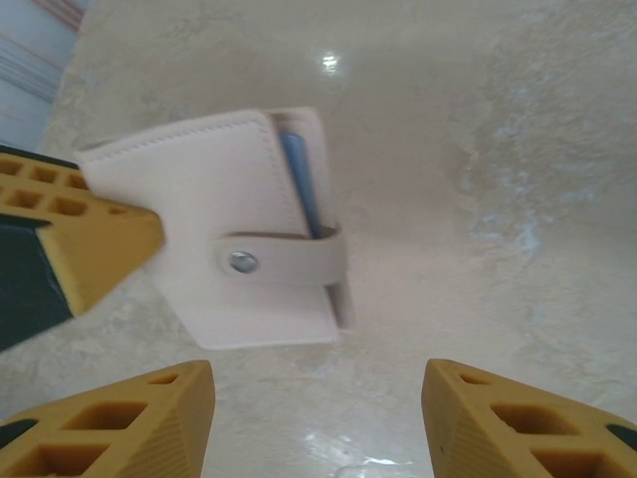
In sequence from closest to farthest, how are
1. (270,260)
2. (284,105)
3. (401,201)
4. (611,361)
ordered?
(270,260), (611,361), (401,201), (284,105)

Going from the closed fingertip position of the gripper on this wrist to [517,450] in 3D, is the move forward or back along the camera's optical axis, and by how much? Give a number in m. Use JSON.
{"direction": "back", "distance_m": 0.037}

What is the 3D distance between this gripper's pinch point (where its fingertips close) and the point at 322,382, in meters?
0.195

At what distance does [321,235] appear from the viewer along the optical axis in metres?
0.142

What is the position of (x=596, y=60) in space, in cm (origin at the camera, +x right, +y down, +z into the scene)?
(17.4, -10.9, 24.1)

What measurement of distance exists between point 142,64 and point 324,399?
387 mm

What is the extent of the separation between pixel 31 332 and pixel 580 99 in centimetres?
30.5

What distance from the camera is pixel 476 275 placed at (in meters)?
0.248

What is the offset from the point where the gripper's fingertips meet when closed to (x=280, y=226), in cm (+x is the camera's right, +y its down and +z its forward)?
(-1.3, -3.7, 4.3)

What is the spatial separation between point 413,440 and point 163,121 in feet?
1.164

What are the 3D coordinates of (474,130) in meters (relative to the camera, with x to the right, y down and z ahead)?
(0.107, -0.071, 0.264)

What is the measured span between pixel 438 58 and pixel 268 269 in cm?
22.5

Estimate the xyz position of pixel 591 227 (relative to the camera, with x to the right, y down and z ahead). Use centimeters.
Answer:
(16.1, -0.5, 22.7)

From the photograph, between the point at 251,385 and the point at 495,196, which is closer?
the point at 495,196

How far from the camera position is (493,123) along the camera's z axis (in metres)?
0.260

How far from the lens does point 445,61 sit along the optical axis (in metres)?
0.281

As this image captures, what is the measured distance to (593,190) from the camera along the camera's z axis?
230 mm

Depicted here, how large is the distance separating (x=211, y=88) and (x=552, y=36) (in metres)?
0.281

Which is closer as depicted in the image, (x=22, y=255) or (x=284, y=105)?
(x=22, y=255)

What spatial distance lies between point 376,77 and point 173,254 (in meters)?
0.223

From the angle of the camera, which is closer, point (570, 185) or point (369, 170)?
point (570, 185)

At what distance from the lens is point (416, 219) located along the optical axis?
270mm

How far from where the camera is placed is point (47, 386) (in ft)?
1.292

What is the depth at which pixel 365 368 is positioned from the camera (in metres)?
0.266

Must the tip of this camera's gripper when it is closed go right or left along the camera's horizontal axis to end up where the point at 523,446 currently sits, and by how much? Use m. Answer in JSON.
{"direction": "right", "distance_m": 0.030}

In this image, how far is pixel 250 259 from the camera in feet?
0.471

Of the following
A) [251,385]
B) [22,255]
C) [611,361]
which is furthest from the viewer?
[251,385]
